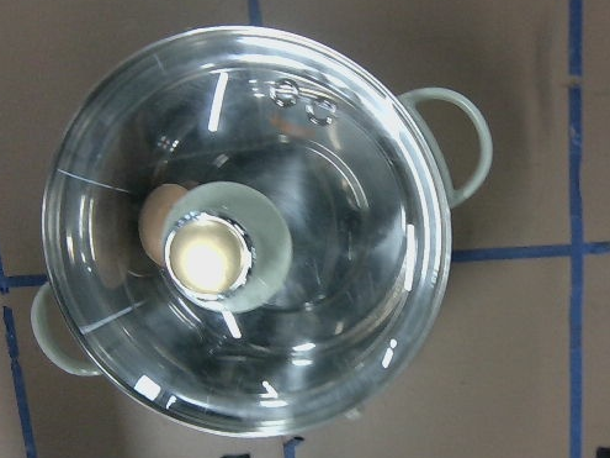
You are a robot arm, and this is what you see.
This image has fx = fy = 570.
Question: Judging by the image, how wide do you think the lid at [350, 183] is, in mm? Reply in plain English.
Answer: The estimated width of the lid at [350, 183] is 241 millimetres.

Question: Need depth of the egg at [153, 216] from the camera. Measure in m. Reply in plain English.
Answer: The egg at [153, 216] appears at a camera distance of 0.387 metres.

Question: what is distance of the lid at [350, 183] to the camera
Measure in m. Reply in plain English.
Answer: The depth of the lid at [350, 183] is 0.391 metres.

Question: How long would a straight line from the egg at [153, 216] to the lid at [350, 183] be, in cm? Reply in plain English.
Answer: The straight-line distance between the egg at [153, 216] and the lid at [350, 183] is 13.5 centimetres.

